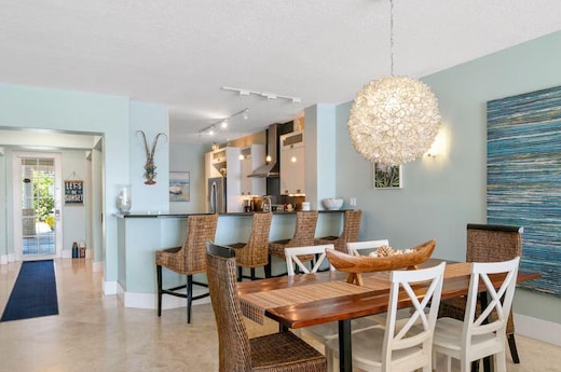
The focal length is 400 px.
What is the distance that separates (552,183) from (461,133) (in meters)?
1.03

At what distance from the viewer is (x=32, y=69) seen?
3.98 metres

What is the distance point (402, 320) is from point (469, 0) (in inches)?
87.2

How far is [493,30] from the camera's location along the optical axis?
10.9ft

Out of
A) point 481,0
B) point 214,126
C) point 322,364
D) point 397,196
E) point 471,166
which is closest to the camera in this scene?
point 322,364

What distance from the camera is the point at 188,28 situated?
3139 mm

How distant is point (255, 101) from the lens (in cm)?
556

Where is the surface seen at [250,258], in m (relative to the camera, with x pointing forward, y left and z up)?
(4.32, 0.33, -0.79)

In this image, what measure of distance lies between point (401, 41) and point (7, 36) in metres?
3.28

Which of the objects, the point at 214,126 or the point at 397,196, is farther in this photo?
the point at 214,126

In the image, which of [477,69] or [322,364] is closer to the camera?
[322,364]

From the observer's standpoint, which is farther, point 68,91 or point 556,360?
point 68,91

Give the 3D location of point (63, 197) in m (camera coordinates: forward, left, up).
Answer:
(8.26, 4.59, -0.25)

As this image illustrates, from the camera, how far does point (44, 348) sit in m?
3.25

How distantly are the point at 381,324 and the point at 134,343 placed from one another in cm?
215

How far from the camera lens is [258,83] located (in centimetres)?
469

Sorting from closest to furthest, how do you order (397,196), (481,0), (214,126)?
1. (481,0)
2. (397,196)
3. (214,126)

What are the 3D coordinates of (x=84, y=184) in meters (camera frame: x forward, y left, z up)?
(8.43, 4.21, 0.02)

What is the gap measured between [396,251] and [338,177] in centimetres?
347

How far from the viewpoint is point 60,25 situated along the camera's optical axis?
3.02m

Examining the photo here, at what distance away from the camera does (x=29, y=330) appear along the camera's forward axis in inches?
146

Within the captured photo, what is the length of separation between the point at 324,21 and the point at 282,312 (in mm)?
2242

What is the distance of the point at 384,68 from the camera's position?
4196 mm
